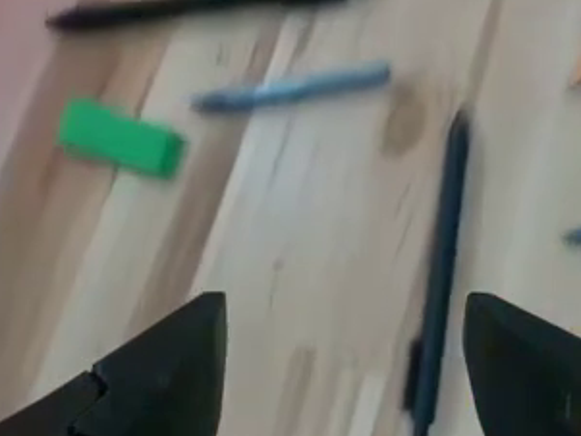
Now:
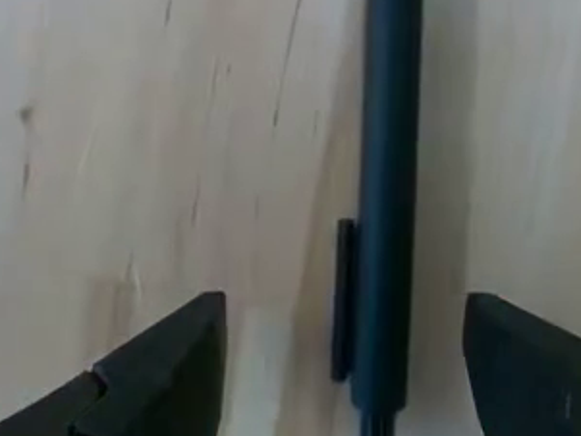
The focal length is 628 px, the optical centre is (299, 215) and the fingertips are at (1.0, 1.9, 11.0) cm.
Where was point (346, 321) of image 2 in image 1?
[413, 375]
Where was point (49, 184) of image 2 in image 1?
[283, 300]
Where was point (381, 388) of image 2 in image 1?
[426, 409]
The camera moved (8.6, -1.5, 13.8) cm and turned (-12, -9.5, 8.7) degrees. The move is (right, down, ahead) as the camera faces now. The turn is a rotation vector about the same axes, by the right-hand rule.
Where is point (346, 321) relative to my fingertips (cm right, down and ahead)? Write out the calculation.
Match in image 1: (413, 375)
Lens distortion: small
Without the rotation = (413, 375) rotated by (12, 9.5, -8.7) degrees = (534, 217)
Shift in x = 534 − 346 = 188 px
Pixels from centre = 534 − 299 = 235 px
Depth = (focal length × move right − pixels from centre × move ahead) ÷ shift = (628 × 8.6 − 235 × 13.8) ÷ 188 = (5400.8 − 3243) ÷ 188 = 2157.8 ÷ 188 = 11.5 cm
Right of the camera = (x − centre x) × depth ÷ focal length = (346 − 299) × 11.5 ÷ 628 = 0.9 cm
Down from the camera = (y − centre y) × depth ÷ focal length = (321 − 215) × 11.5 ÷ 628 = 1.9 cm
Offset = (right, down, depth) − fingertips = (0.9, 1.9, 11.5) − (1.0, 1.9, 11.0) = (-0.1, 0.0, 0.5) cm
Is that point where the fingertips would close? maybe
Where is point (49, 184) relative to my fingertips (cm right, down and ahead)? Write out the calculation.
Match in image 1: (283, 300)
Lens distortion: small
Without the rotation = (283, 300) rotated by (12, 9.5, -8.7) degrees = (391, 162)
Shift in x = 391 − 49 = 342 px
Pixels from centre = 391 − 299 = 92 px
Depth = (focal length × move right − pixels from centre × move ahead) ÷ shift = (628 × 8.6 − 92 × 13.8) ÷ 342 = (5400.8 − 1269.6) ÷ 342 = 4131.2 ÷ 342 = 12.1 cm
Right of the camera = (x − centre x) × depth ÷ focal length = (49 − 299) × 12.1 ÷ 628 = -4.8 cm
Down from the camera = (y − centre y) × depth ÷ focal length = (184 − 215) × 12.1 ÷ 628 = -0.6 cm
Offset = (right, down, depth) − fingertips = (-4.8, -0.6, 12.1) − (1.0, 1.9, 11.0) = (-5.8, -2.5, 1.1) cm
Is that point where the fingertips would close? no
